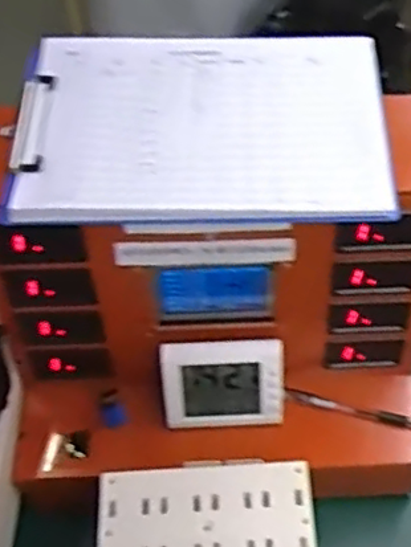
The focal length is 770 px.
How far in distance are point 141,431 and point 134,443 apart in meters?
0.014

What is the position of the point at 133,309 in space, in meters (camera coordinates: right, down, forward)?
(-0.066, 0.034, 0.712)

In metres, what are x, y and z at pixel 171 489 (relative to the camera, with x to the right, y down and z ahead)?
(-0.029, 0.180, 0.628)

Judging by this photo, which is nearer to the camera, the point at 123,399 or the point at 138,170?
the point at 138,170

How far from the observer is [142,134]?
67.1cm

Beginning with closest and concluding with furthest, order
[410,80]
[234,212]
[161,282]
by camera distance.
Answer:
[234,212], [161,282], [410,80]

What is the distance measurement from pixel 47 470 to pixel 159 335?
0.174 meters

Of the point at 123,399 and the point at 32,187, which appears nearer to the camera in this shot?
the point at 32,187

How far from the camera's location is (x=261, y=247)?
26.31 inches

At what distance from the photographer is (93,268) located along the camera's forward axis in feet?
2.243

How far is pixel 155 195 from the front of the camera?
2.082 feet

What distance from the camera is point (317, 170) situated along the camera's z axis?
64.2 cm

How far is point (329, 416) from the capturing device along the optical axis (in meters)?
0.744

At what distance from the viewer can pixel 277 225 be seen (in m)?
0.648

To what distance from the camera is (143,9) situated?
4.653 feet

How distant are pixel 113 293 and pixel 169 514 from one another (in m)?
0.205

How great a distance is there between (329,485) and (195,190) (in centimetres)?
32.7

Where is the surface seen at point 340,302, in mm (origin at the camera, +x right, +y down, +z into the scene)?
(124, 27, 704)

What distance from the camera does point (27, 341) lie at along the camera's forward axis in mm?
737

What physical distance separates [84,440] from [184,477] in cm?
16.0

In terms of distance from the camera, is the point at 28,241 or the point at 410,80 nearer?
the point at 28,241

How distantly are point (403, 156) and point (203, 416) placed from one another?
304 mm

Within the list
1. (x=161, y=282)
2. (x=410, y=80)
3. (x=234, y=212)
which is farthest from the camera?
(x=410, y=80)
